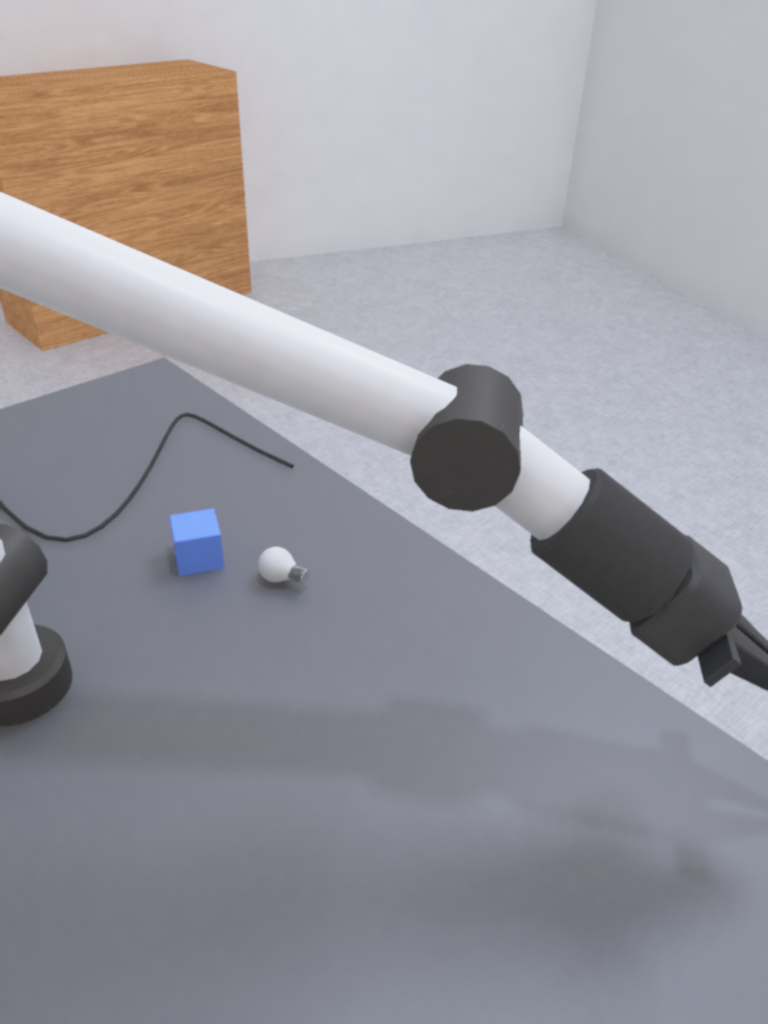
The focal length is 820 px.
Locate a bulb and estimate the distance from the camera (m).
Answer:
(281,566), 0.722 m

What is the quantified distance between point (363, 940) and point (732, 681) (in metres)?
1.460

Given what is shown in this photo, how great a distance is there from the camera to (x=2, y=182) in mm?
2547

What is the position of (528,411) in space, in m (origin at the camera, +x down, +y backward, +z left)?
(-0.325, -2.645, -0.467)

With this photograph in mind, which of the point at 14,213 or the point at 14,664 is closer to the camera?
the point at 14,213

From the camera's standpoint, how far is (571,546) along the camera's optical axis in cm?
45.6

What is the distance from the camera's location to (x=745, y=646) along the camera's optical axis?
47.6 centimetres

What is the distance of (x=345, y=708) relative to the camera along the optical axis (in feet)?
2.059

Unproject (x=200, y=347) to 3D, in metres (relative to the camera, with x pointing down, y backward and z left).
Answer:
(-0.086, -0.426, 0.095)

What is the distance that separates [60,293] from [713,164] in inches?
133.53

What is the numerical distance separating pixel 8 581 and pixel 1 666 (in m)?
0.076

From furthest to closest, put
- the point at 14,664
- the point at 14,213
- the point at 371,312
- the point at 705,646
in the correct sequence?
the point at 371,312, the point at 14,664, the point at 705,646, the point at 14,213

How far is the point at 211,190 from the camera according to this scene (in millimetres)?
3044

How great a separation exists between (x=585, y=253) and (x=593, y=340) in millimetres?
990

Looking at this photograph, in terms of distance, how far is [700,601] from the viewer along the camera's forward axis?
1.498ft

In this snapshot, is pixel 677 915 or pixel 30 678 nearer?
pixel 677 915

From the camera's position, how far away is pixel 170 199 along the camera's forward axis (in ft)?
9.680

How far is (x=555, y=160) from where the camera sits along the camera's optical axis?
398.2 centimetres
